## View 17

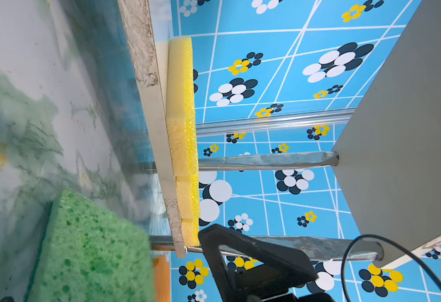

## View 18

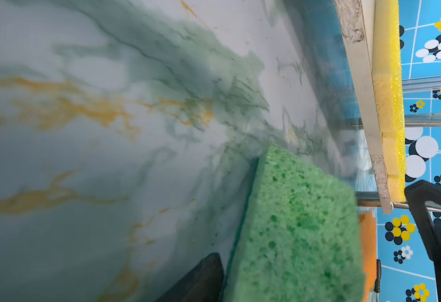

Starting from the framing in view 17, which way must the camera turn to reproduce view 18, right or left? Left
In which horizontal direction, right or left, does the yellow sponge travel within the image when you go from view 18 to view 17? Left
